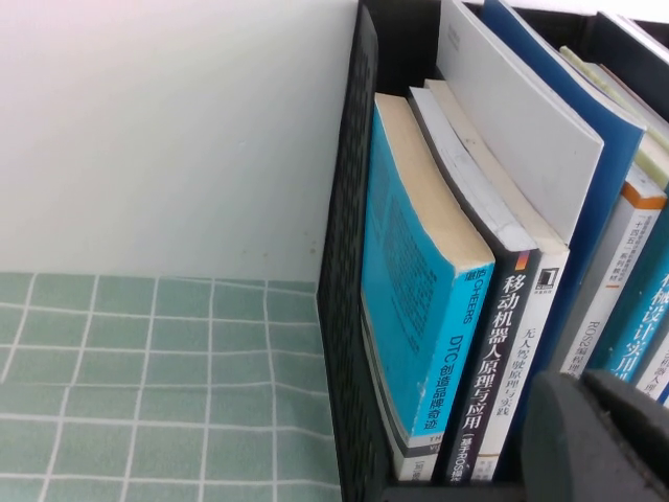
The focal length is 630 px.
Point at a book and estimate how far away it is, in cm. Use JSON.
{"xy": [429, 264], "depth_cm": 28.8}
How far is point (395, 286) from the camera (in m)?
0.340
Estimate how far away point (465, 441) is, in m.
0.346
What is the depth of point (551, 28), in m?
0.457
